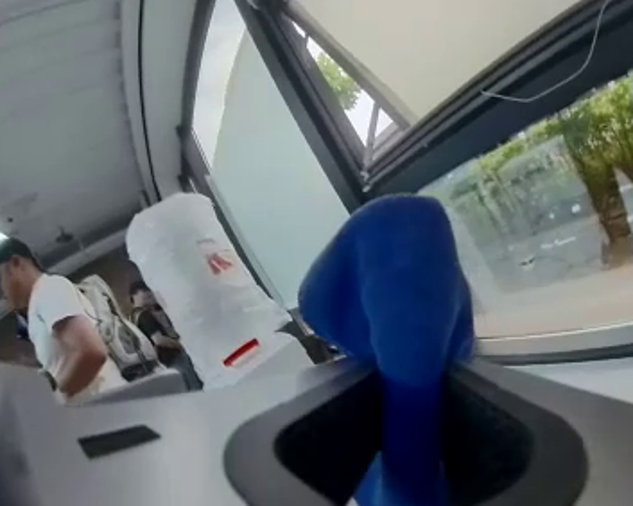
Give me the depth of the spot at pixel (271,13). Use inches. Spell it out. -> Thirty-one inches.
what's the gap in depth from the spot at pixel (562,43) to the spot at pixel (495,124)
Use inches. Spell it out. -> Seven inches.
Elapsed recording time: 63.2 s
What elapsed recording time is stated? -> The stated elapsed recording time is 63.2 seconds.
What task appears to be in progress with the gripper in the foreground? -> Handling a blue cloth.
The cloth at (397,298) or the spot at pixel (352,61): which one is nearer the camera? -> The cloth at (397,298).
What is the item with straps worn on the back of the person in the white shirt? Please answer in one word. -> Backpack
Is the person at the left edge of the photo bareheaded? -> No, a cap is worn.
